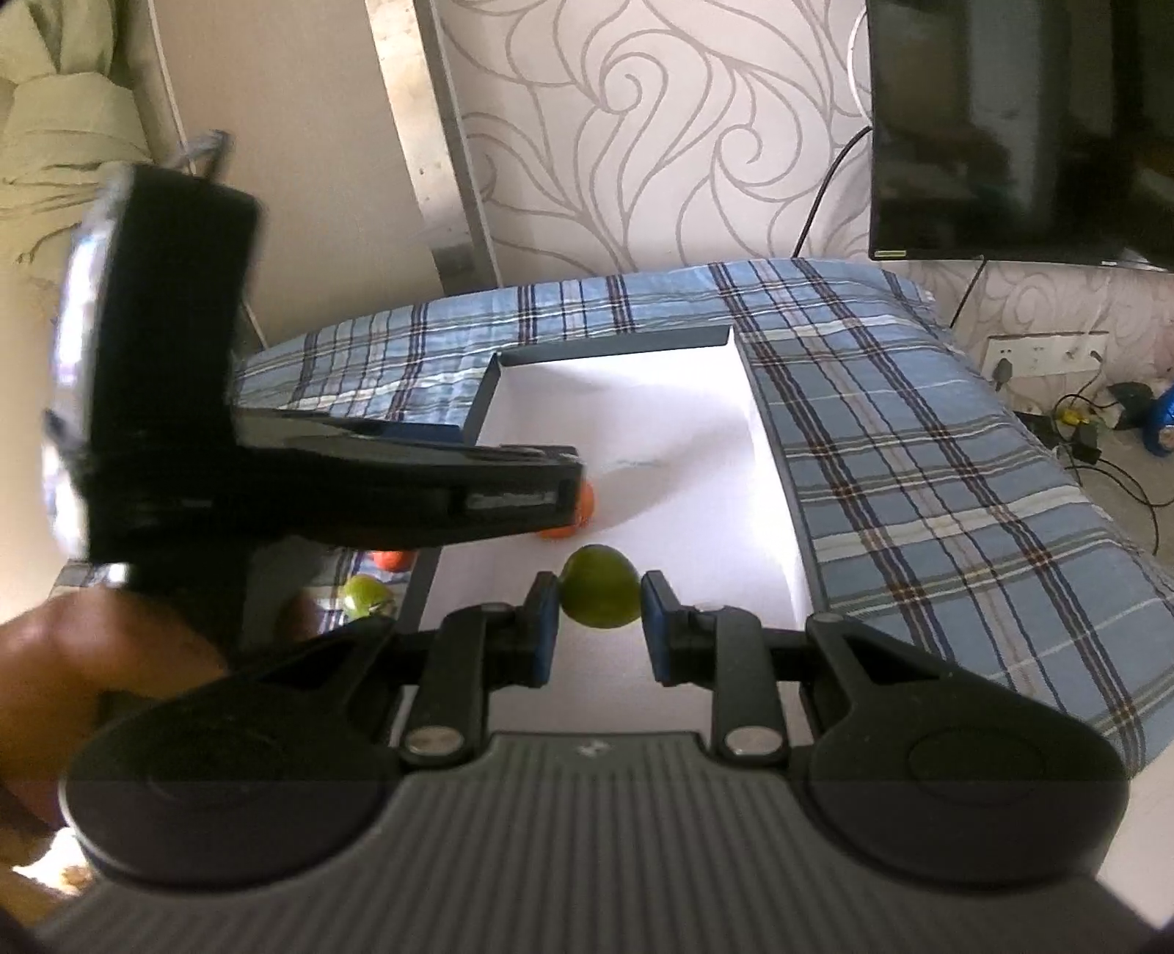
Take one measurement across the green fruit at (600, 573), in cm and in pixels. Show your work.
Physical size ~ 2.3 cm
Edges: (600, 544), (600, 627)
Apparent size = 627 - 544 = 83 px
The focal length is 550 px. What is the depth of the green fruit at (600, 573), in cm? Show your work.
Depth = focal length * physical size / apparent size = 550 * 2.3 / 83 = 15.2 cm
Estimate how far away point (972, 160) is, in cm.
45.2
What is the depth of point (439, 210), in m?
0.54
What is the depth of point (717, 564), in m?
0.26
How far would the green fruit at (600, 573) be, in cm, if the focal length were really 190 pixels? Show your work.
Depth = focal length * physical size / apparent size = 190 * 2.3 / 83 = 5.3 cm
